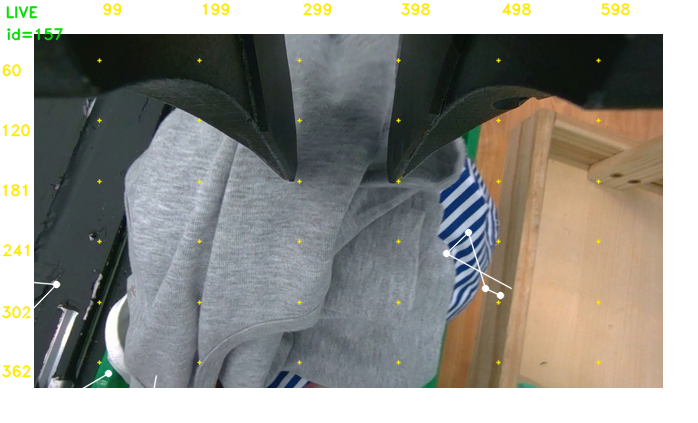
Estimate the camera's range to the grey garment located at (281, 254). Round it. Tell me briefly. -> About 16 cm.
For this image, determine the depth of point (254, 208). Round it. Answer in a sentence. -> I'd estimate 15 cm.
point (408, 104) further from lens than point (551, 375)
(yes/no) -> No
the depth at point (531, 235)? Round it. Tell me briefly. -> 34 cm or so.
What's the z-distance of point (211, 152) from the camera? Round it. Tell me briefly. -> About 16 cm.
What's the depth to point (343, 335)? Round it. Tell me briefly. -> Approximately 21 cm.
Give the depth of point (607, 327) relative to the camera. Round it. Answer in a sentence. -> The camera is 38 cm from point (607, 327).
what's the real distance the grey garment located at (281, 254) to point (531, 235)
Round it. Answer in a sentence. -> It's about 27 cm.
